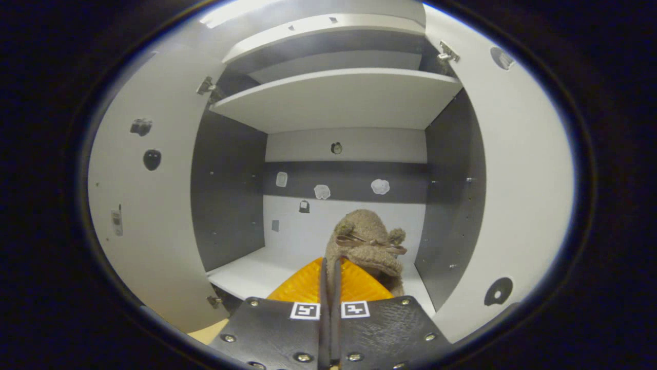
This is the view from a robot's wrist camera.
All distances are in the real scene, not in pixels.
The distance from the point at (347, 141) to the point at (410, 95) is 9.0 inches.
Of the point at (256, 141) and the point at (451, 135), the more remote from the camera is the point at (256, 141).
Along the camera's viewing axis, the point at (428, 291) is 9.4 inches out.
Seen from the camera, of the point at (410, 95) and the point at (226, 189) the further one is the point at (226, 189).
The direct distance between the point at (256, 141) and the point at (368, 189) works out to 14.2 inches.
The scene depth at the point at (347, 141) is 17.0 inches.
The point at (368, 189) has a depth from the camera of 16.7 inches.
